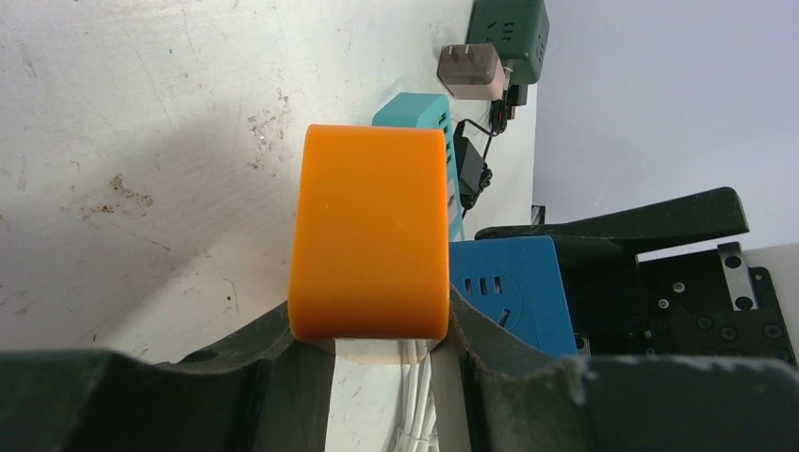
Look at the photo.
lateral correction for the teal power strip	right
the teal power strip depth value	0.246 m
